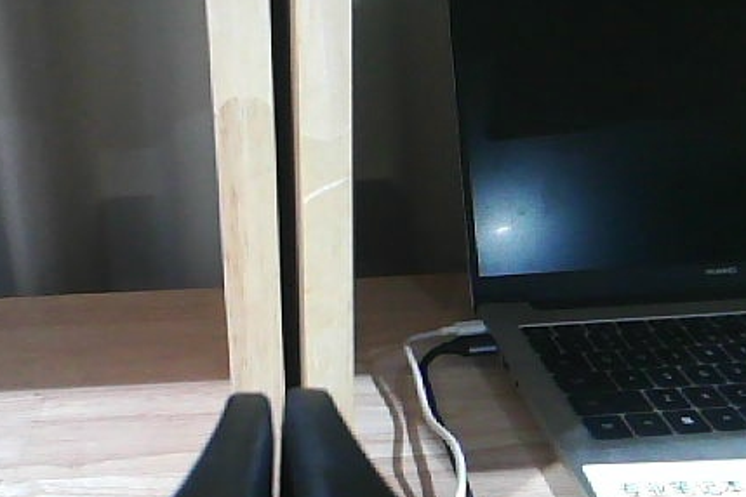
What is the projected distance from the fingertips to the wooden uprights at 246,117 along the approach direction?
14.1 centimeters
